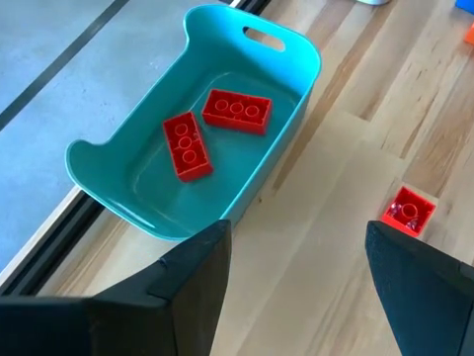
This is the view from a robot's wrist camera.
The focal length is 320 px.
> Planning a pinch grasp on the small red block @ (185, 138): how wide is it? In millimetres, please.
33 millimeters
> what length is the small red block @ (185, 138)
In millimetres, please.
65 millimeters
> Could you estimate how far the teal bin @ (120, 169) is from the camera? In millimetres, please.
301 millimeters
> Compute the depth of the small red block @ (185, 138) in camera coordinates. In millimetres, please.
308 millimeters
